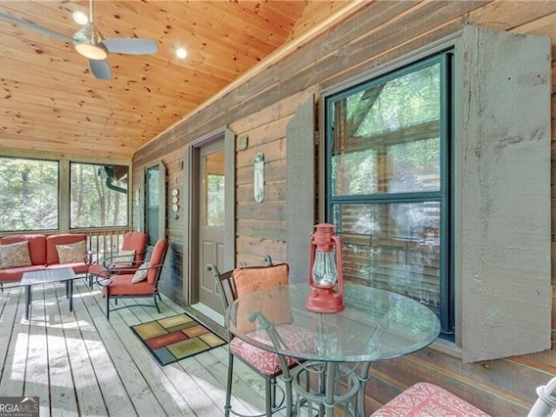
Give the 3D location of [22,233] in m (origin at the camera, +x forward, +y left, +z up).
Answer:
(5.21, 4.39, -0.43)

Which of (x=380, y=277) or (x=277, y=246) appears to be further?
(x=277, y=246)

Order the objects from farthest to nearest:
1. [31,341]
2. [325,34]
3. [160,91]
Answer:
[160,91], [31,341], [325,34]

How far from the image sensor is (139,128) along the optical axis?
193 inches

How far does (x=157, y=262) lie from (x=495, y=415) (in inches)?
146

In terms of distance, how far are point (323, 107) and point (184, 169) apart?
2.54m

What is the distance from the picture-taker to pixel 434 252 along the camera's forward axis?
1407 mm

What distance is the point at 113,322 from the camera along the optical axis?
3498mm

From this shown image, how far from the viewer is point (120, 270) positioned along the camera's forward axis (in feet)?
13.5

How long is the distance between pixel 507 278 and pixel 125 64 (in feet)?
12.6

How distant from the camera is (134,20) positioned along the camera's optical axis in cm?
266

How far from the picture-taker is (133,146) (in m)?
5.71

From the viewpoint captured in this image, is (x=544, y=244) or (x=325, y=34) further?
(x=325, y=34)

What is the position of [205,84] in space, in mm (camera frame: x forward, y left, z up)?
(3523, 867, 1483)

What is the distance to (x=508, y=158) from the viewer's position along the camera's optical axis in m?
1.10

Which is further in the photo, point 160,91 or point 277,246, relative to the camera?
point 160,91

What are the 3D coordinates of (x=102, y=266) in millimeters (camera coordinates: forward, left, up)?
(4541, 2657, -884)

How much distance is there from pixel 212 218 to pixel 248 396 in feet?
6.88

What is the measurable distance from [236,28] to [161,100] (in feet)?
5.53

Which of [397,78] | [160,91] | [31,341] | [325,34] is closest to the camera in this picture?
[397,78]

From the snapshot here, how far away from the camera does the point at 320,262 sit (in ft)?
4.39

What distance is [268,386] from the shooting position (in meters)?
1.45

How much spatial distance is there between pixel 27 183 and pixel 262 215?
197 inches
